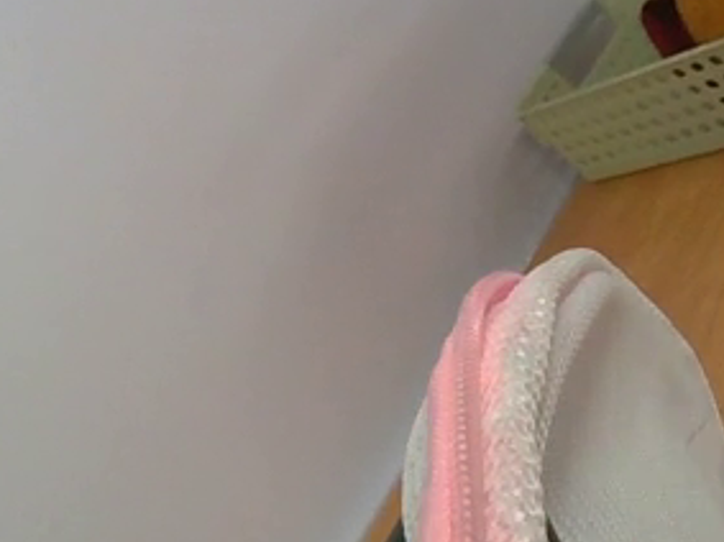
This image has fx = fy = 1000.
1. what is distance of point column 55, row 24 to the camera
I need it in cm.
60.6cm
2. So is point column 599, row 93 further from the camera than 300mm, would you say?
Yes
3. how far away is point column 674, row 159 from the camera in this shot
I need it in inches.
26.6in
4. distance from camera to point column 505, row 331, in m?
0.115m
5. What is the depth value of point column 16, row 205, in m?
0.582m
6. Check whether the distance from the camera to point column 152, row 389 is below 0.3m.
No
